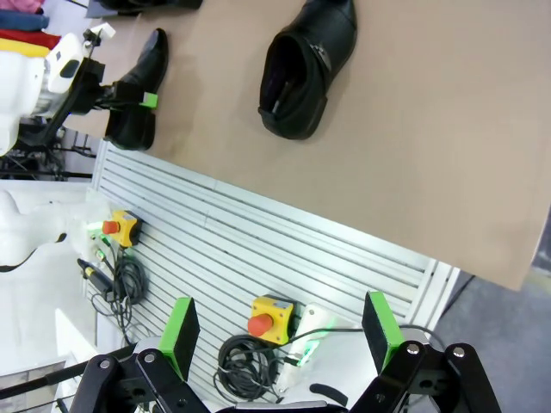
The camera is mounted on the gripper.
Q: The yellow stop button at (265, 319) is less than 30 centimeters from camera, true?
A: No.
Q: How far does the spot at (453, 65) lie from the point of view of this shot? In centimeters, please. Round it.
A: About 35 centimeters.
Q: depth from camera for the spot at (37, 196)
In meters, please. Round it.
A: The camera is 0.97 meters from the spot at (37, 196).
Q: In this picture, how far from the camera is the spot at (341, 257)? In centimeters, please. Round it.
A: Roughly 57 centimeters from the viewpoint.
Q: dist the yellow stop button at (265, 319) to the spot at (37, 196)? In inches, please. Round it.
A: Roughly 40 inches in a straight line.
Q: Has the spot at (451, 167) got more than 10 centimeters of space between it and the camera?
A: Yes.
